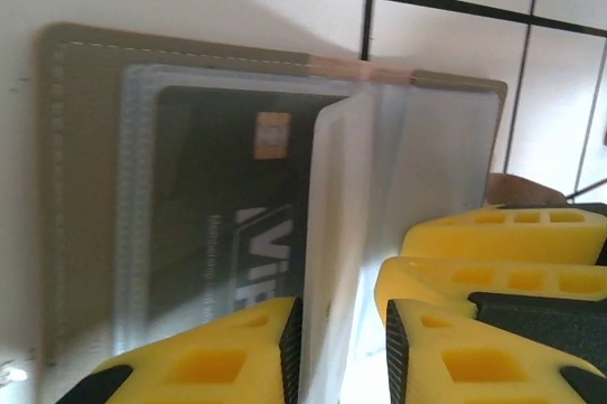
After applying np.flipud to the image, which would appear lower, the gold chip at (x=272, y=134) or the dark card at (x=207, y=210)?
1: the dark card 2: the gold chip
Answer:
2
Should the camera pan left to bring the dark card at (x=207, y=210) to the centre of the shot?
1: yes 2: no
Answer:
1
